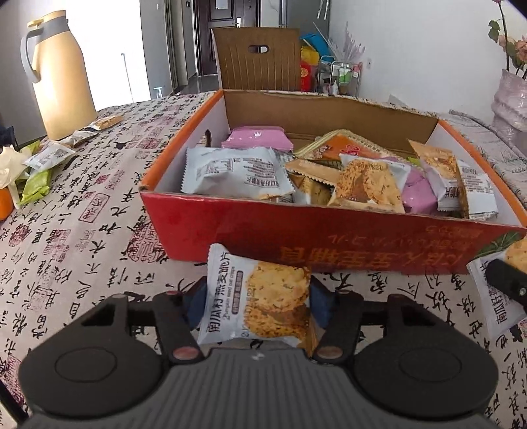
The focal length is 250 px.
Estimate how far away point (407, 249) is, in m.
0.14
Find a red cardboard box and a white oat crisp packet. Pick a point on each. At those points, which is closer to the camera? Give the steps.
Red cardboard box: pixel (328, 239), depth ~ 14.4 cm
White oat crisp packet: pixel (236, 173), depth ~ 16.5 cm
Comparison: 14.4 < 16.5
Closer to the camera: red cardboard box
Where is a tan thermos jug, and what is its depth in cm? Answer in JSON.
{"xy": [68, 112], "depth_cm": 37.1}
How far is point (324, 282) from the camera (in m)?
0.17
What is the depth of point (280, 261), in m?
0.17
